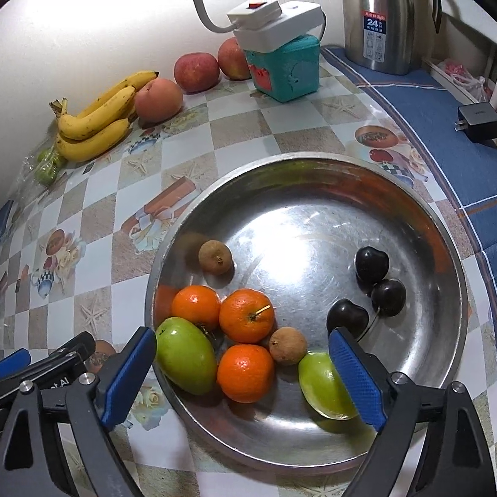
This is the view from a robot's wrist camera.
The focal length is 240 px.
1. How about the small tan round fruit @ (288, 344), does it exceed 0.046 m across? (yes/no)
no
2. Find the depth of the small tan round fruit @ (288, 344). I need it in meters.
Somewhere near 0.139 m.
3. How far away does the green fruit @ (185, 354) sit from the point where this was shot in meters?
Maybe 0.125 m.
